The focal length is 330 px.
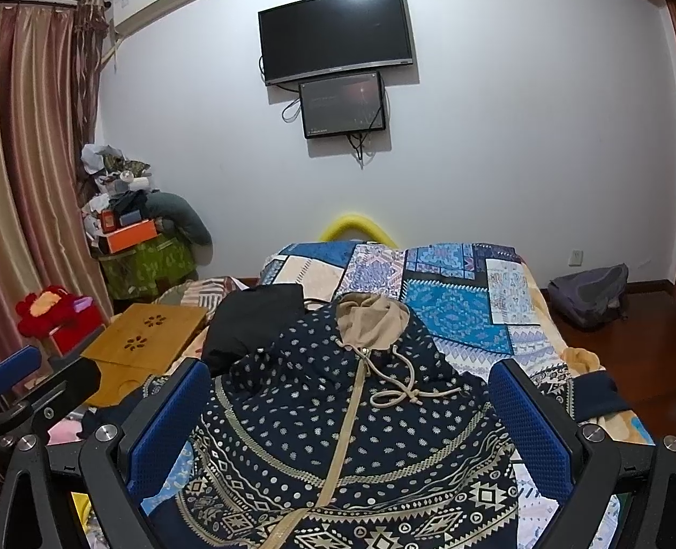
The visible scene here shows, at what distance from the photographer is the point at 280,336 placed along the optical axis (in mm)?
529

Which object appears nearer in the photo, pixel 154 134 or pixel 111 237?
pixel 111 237

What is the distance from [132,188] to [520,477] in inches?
75.85

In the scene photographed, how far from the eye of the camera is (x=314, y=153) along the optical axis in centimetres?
155.9

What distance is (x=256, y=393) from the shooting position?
0.516 meters

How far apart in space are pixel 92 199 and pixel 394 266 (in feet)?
6.158

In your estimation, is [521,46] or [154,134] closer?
[521,46]

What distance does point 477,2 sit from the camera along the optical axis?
107.7 centimetres

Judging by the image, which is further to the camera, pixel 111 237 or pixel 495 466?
pixel 111 237

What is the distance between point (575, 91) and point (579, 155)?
336 mm

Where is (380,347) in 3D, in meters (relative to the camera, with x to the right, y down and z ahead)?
(0.072, 0.123, 0.550)

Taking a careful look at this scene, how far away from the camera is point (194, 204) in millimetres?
1791

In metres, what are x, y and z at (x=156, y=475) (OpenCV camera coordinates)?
(-0.050, 0.055, 0.069)

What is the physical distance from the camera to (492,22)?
1.107 meters

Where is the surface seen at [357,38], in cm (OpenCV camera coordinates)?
(8.1, -106.5, 122.4)

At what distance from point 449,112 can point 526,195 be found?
55.6cm

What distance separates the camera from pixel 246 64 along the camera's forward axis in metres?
1.426

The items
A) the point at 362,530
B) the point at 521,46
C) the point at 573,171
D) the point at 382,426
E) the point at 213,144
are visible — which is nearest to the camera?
the point at 362,530

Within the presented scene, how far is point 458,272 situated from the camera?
827mm

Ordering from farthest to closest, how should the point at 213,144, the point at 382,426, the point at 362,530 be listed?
the point at 213,144
the point at 382,426
the point at 362,530

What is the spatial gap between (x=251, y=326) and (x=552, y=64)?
1.717 m

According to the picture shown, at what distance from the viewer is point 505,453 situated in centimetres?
27.9

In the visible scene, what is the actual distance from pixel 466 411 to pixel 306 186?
4.671 ft
